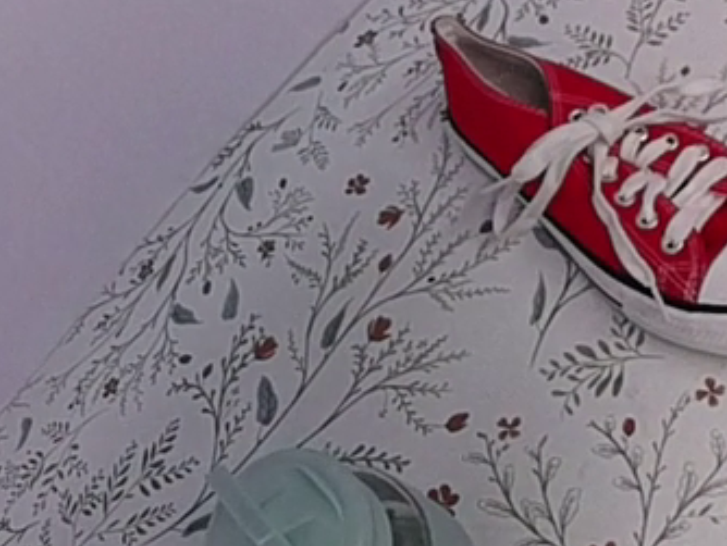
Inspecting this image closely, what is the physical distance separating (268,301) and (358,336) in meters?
0.074

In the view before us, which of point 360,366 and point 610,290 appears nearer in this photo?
point 610,290

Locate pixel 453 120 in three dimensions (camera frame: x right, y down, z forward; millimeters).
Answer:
(50, -84, 403)

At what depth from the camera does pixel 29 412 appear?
51.0 centimetres

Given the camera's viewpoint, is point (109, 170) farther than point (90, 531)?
Yes

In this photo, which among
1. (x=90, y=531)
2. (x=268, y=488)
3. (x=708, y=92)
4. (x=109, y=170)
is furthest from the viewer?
(x=109, y=170)

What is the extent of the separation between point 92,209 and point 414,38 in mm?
264

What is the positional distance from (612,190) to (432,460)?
0.489ft

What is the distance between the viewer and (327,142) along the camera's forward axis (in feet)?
1.637

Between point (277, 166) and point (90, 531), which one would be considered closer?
point (90, 531)

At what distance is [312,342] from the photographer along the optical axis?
1.358 ft

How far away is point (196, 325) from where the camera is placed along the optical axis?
18.39 inches

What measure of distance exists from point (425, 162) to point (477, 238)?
2.85 inches

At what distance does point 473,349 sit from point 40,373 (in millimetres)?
346

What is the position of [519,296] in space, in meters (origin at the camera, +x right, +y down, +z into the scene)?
(0.077, 0.012, 0.364)

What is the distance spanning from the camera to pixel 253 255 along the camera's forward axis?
475 millimetres

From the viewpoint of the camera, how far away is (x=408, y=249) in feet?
1.365

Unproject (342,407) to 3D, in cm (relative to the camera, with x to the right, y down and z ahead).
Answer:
(-1.1, 7.0, 38.1)

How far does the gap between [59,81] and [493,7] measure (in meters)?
0.302

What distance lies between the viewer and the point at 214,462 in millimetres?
402

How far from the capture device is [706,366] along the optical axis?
0.298m

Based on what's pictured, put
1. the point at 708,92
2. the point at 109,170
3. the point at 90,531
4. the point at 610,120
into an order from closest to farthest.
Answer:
the point at 610,120, the point at 708,92, the point at 90,531, the point at 109,170

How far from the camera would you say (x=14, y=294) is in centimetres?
50.1
